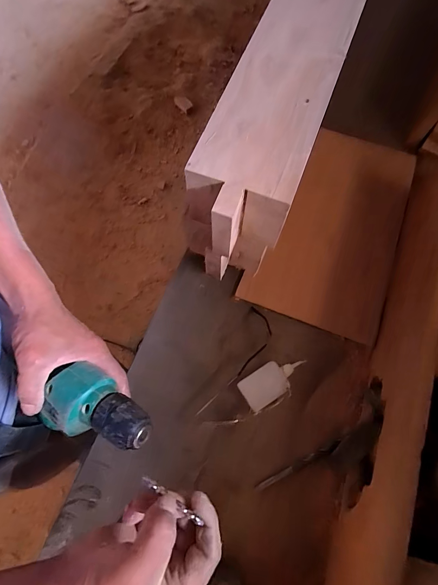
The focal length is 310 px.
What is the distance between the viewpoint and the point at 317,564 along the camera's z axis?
375 millimetres

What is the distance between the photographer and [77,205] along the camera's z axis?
1.494 m

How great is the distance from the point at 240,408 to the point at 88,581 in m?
0.251

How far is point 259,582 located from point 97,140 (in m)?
1.951

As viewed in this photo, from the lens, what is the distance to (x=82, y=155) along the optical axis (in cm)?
173.8

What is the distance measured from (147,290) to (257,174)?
1.142 metres

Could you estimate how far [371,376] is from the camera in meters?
0.439

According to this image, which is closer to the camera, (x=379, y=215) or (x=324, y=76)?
(x=324, y=76)

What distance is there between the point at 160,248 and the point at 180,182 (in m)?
0.424

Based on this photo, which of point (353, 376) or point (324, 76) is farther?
point (353, 376)

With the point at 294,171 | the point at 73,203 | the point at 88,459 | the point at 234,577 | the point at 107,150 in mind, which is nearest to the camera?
the point at 294,171

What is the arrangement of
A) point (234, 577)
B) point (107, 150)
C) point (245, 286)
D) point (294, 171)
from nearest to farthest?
point (294, 171), point (234, 577), point (245, 286), point (107, 150)

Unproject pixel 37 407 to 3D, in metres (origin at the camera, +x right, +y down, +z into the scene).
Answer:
(-0.186, 0.118, 0.313)

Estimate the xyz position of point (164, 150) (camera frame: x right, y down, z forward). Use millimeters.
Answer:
(-289, -752, 1626)

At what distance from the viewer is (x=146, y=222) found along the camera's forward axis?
4.804ft

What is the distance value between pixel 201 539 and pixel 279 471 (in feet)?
0.632

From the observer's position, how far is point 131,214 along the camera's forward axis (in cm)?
147.1

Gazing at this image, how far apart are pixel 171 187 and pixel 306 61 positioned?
4.447 ft

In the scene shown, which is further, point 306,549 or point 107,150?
point 107,150

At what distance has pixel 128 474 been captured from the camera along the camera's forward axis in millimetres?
414

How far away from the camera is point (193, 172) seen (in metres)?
0.263

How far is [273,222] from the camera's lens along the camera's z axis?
0.932ft

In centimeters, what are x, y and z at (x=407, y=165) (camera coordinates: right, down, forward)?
(34.8, -23.3, 56.4)
